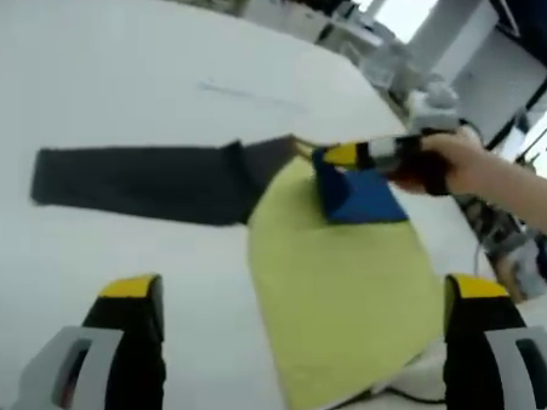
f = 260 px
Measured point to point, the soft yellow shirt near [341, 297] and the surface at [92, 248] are 0.31 metres apart.
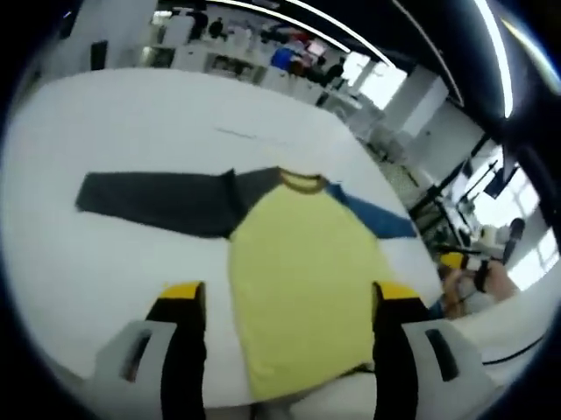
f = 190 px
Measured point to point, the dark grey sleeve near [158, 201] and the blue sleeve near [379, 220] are 0.56 metres apart.
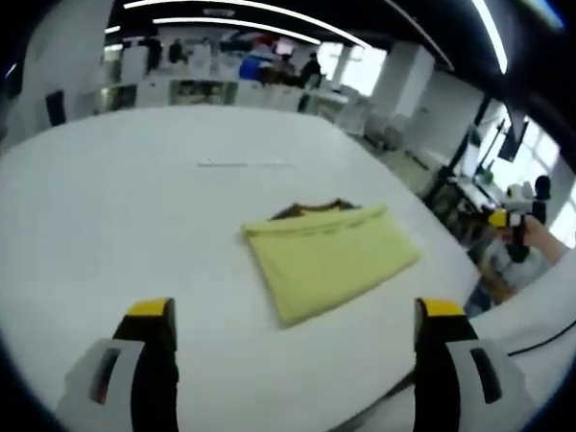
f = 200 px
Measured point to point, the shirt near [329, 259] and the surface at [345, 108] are 2.26 metres apart.
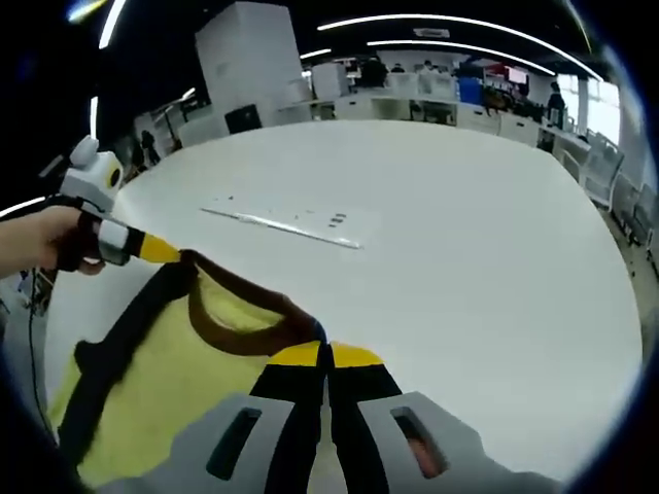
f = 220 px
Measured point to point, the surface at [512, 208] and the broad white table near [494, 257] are 0.11 metres apart.
